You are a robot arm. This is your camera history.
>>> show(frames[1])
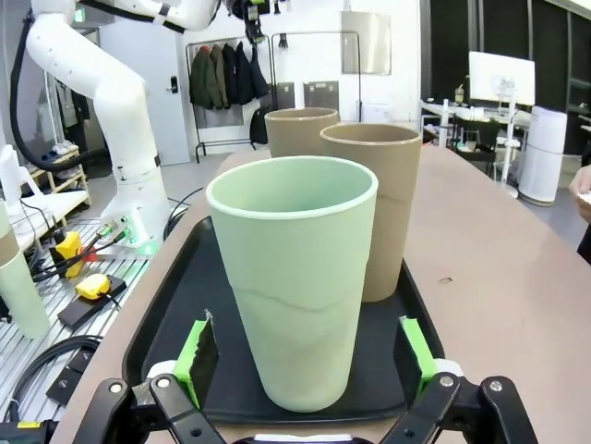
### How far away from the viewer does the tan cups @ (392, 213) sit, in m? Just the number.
0.26

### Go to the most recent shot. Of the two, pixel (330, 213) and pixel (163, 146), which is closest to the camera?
pixel (330, 213)

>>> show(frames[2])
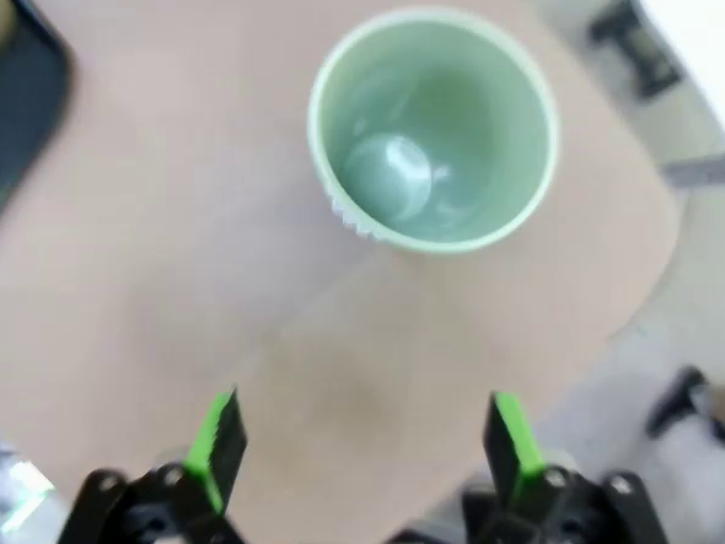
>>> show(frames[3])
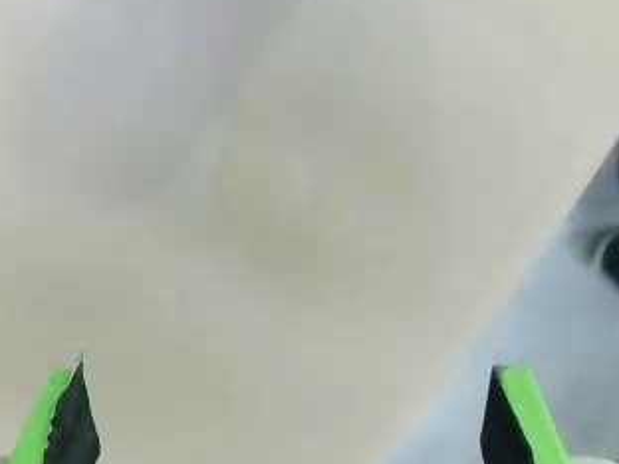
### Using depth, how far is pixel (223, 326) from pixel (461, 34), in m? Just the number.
0.20

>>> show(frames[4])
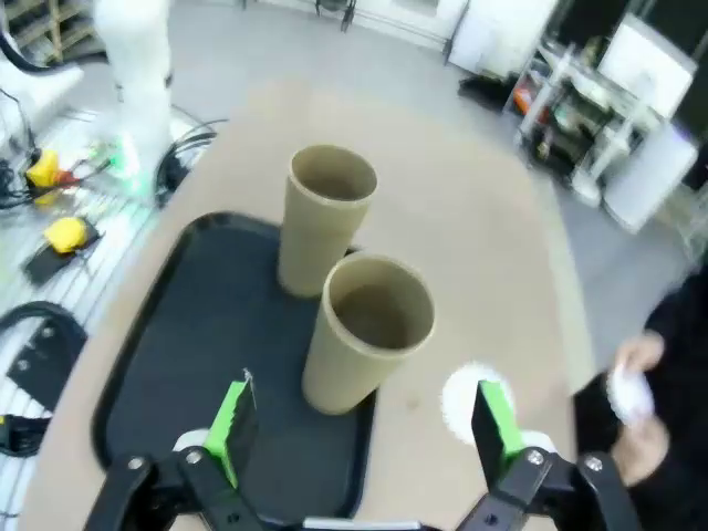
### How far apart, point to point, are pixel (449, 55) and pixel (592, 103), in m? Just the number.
1.68

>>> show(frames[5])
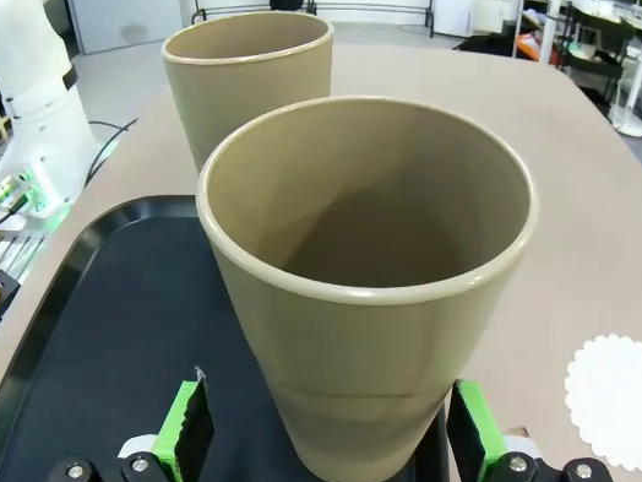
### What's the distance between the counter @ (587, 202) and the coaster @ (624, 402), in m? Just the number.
0.20

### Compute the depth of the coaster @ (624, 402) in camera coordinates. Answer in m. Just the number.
0.22

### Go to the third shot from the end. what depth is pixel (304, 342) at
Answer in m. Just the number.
0.40

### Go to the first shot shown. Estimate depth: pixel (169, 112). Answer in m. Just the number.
3.54

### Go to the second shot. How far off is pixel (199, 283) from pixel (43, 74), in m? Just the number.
0.23

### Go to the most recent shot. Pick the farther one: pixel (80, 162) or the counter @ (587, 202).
pixel (80, 162)

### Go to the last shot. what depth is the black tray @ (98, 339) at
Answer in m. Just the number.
0.26

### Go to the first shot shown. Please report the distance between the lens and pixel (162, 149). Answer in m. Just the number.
3.75

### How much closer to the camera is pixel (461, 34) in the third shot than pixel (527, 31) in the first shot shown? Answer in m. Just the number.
2.78

